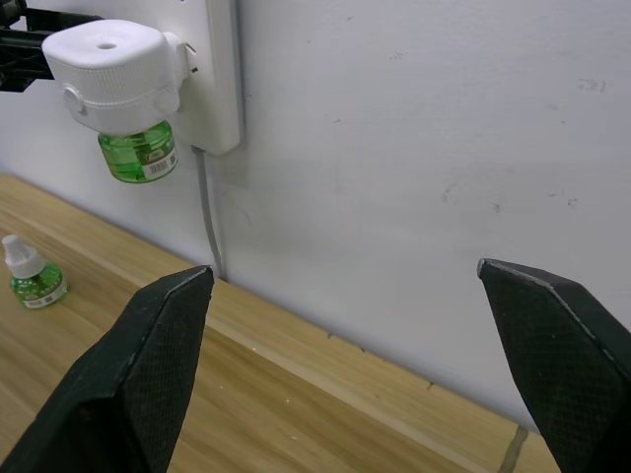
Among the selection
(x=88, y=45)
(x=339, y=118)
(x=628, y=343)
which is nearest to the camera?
(x=628, y=343)

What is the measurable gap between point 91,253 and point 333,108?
1.132 feet

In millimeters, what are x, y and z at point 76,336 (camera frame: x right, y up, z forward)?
(-226, -99, 359)

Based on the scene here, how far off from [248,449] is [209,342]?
0.105 meters

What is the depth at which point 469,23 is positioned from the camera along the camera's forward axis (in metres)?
0.200

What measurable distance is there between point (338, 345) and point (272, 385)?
0.070 metres

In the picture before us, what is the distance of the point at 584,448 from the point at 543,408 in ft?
0.034

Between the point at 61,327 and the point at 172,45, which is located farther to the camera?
the point at 61,327

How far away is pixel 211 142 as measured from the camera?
287 millimetres

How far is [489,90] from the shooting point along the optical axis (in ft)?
0.699

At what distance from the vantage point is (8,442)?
0.934 feet

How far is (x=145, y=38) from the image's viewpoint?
0.201 meters

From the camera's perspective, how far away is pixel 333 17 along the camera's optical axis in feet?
0.761

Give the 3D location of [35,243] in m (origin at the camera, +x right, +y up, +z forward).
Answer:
(-0.339, -0.014, 0.460)

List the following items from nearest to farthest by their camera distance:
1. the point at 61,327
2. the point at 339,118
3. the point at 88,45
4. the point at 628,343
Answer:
1. the point at 628,343
2. the point at 88,45
3. the point at 339,118
4. the point at 61,327

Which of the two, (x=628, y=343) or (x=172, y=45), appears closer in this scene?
(x=628, y=343)

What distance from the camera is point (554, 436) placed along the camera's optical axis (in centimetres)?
7.1

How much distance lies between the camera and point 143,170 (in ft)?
0.786

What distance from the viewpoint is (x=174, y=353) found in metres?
0.074

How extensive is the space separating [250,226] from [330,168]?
0.125 m

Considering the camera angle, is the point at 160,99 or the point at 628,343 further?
the point at 160,99

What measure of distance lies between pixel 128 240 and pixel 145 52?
31.4 cm

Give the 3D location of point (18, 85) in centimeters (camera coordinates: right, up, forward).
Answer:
(-18.4, 9.1, 23.5)
